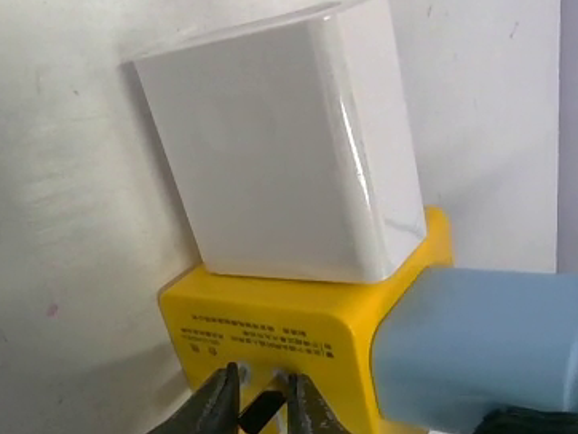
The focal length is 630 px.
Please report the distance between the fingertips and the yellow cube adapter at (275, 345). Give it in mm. 10
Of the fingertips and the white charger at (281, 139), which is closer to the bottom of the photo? the fingertips
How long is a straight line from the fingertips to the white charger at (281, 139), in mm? 57
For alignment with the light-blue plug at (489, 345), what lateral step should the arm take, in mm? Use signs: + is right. 48
